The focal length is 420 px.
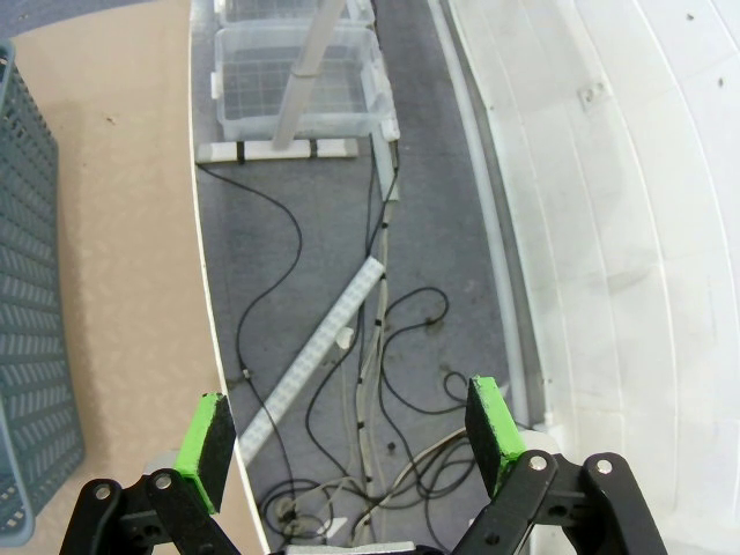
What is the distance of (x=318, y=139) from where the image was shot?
1.268m

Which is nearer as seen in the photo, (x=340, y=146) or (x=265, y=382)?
(x=265, y=382)

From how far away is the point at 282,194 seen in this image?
4.048 feet

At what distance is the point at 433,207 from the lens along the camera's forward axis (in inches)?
54.41

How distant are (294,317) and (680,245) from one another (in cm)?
104.8

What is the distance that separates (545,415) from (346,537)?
2.501ft

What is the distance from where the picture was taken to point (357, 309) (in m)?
1.255

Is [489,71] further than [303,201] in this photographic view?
Yes

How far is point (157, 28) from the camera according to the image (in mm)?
309

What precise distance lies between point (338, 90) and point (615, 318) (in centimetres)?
112.3

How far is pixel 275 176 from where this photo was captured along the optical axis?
4.058ft

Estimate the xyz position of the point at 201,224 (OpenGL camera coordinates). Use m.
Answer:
(-0.490, 0.190, -1.153)

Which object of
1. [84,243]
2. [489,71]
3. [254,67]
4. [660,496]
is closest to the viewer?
[84,243]

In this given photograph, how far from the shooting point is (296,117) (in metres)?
1.018

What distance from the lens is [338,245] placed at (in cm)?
126.4

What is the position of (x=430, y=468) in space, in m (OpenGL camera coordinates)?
(0.194, -0.571, -1.252)

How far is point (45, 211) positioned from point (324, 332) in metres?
0.981

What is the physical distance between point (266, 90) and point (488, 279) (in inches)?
38.47

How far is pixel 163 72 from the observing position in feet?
1.012

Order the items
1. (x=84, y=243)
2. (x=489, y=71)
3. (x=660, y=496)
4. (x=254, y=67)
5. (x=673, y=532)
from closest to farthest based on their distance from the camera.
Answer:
(x=84, y=243) < (x=673, y=532) < (x=660, y=496) < (x=254, y=67) < (x=489, y=71)

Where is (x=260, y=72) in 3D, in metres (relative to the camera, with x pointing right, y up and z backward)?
(-0.362, 0.722, -1.236)

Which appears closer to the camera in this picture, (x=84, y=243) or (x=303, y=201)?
(x=84, y=243)

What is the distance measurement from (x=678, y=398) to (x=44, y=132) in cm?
125.5
